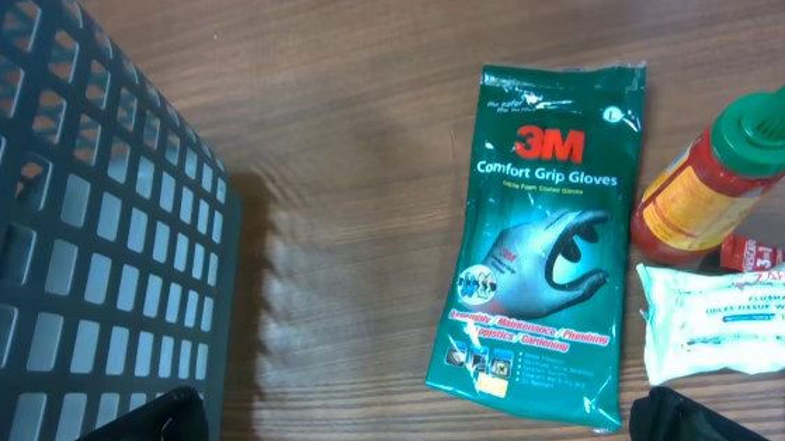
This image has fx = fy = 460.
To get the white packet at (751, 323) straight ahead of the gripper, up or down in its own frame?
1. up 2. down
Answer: 2. down
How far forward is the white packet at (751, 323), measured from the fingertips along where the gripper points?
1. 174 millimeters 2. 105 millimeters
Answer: 1. 174 millimeters
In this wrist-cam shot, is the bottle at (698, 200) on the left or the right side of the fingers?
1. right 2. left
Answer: 1. right
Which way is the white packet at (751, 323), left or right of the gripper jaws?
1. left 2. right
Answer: 2. right
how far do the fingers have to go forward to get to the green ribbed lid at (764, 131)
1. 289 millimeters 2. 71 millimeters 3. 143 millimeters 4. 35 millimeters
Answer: 3. 143 millimeters
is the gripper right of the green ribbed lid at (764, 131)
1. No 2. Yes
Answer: 1. No
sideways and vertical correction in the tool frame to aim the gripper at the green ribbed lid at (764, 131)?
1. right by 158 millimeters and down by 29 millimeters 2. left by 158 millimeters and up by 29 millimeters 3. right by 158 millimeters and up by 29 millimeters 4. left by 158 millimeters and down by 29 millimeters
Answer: 3. right by 158 millimeters and up by 29 millimeters
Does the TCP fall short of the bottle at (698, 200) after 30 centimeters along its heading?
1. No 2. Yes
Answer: 1. No
